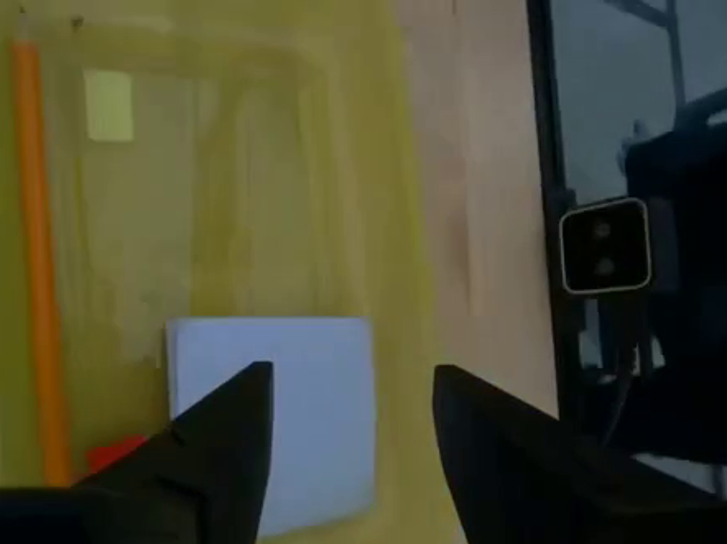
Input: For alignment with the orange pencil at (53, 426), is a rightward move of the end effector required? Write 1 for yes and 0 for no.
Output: 0
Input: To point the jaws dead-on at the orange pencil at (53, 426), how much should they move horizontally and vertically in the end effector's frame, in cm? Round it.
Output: Go 9 cm to the left and 4 cm down.
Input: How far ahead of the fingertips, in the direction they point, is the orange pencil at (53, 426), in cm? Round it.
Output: 5 cm along the approach axis.
